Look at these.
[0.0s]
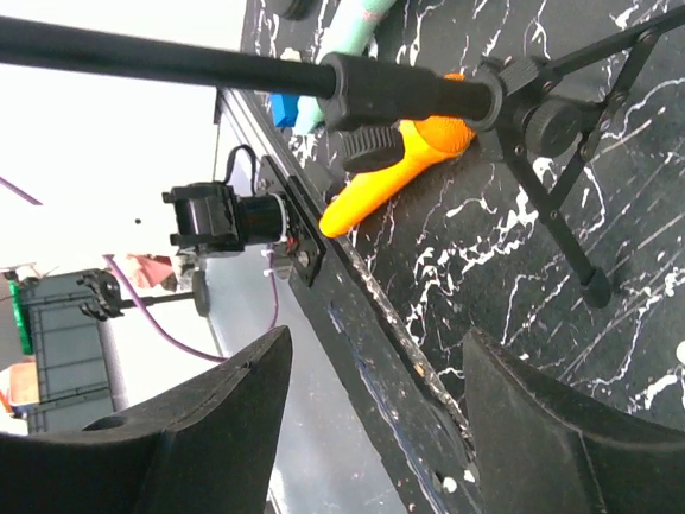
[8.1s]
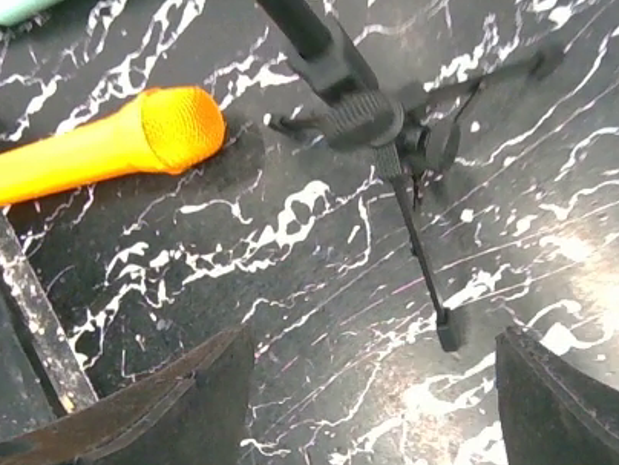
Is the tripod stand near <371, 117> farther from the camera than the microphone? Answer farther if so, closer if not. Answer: Closer
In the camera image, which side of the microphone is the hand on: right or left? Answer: Right
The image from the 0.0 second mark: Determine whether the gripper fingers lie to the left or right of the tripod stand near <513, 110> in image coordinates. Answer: Left
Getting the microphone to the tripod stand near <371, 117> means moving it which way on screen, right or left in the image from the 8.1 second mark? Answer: Right
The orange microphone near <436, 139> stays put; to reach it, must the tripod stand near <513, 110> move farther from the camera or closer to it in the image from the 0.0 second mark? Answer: Farther
